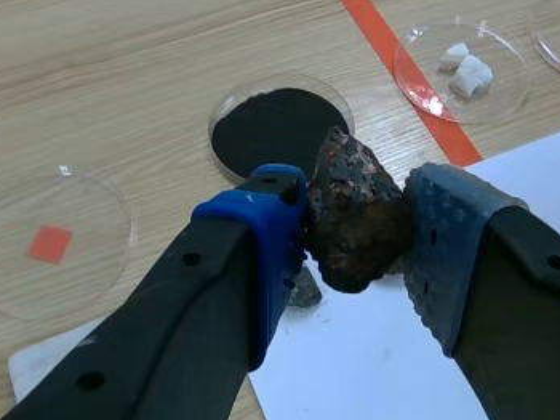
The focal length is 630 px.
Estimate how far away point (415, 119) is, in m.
0.401
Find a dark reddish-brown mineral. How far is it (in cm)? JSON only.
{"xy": [362, 226], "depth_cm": 14.1}
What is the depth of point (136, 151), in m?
0.382
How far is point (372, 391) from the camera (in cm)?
30.6
